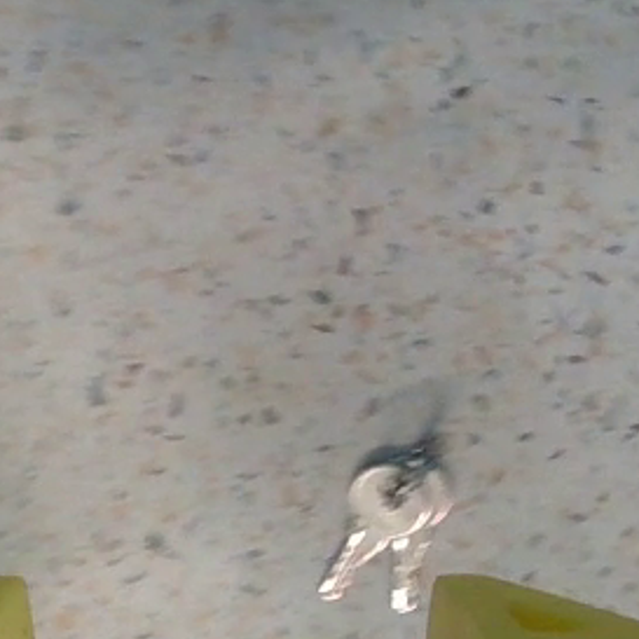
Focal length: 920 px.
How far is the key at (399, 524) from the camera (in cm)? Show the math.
Actual size ≈ 1.6 cm
Opposite edges: (349, 510), (432, 534)
Apparent size = √((432 - 349)² + (534 - 510)²) = 86 px
Depth = focal length · actual size / apparent size = 920 · 1.6 / 86 = 17.1 cm
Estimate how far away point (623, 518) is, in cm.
16.3
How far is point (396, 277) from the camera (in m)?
0.165
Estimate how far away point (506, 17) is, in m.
0.156
